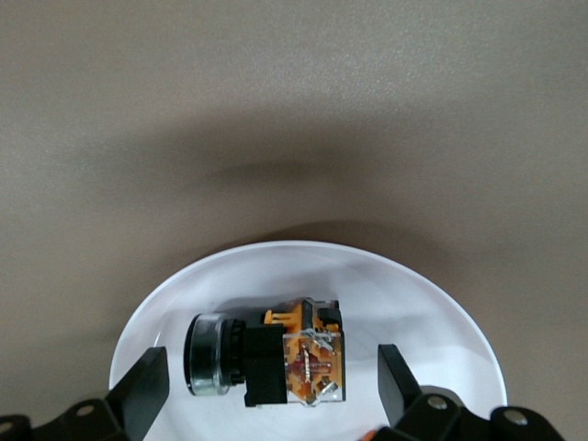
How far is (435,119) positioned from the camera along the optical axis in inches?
5.66

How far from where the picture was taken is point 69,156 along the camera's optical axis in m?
0.16

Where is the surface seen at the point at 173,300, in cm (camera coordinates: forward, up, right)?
(16.7, -3.7, -5.8)

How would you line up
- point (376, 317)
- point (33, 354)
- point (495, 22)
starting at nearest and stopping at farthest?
point (495, 22) → point (376, 317) → point (33, 354)

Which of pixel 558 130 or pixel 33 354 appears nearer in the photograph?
pixel 558 130

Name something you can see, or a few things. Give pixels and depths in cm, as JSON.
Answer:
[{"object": "small white plate", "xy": [303, 272], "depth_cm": 16.0}, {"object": "orange switch", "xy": [266, 354], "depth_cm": 14.6}]

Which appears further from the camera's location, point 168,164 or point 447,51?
point 168,164

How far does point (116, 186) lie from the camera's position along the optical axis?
0.529ft

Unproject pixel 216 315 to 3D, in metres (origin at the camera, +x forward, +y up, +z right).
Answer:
(0.162, -0.043, -0.036)

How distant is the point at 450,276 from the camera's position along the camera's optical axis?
16.3 centimetres

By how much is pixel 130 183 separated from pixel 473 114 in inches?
5.91

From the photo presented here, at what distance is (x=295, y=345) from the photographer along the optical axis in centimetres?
14.7

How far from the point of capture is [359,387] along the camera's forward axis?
0.18m

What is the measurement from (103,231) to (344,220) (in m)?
0.11

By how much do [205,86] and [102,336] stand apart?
5.49 inches

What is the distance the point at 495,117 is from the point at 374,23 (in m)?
0.06

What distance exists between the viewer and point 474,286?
0.16 meters

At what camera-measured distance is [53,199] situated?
6.51 inches
